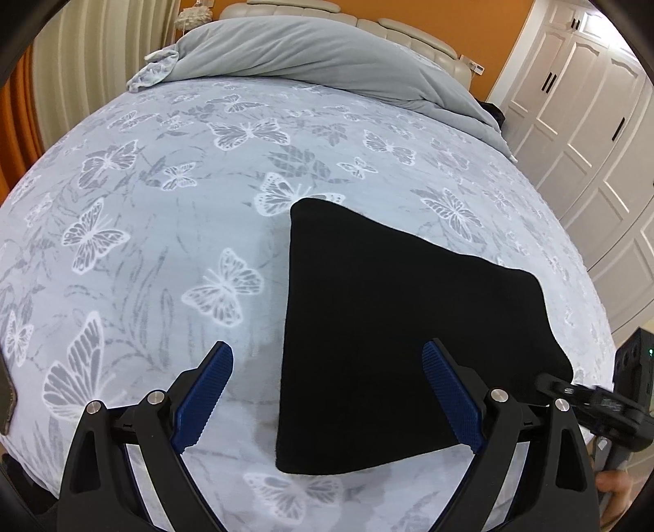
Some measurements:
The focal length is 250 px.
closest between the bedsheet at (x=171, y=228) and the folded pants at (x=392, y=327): the folded pants
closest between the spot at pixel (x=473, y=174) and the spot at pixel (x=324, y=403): the spot at pixel (x=324, y=403)
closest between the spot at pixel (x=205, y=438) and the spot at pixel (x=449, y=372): the spot at pixel (x=449, y=372)
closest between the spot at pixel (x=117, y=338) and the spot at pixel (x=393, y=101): the spot at pixel (x=117, y=338)
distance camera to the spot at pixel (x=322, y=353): 142 mm
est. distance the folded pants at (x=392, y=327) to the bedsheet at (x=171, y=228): 236 mm
